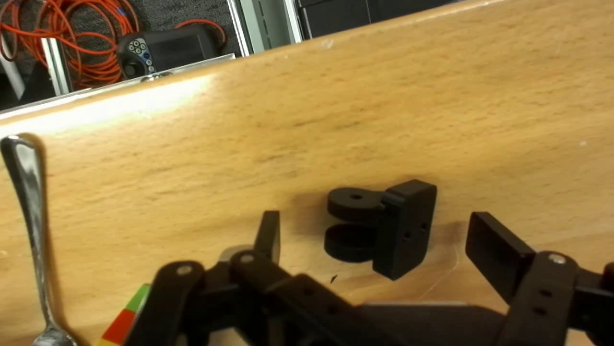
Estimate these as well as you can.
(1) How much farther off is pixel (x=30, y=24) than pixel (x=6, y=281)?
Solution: Roughly 834mm.
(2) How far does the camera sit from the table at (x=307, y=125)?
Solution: Roughly 156mm.
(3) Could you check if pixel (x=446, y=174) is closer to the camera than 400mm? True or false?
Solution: True.
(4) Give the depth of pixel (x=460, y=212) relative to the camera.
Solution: Roughly 167mm.
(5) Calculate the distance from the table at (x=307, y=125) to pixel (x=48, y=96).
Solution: Roughly 1146mm.
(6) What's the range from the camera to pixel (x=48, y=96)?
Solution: Roughly 1005mm.
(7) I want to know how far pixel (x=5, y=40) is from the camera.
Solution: Roughly 1018mm.
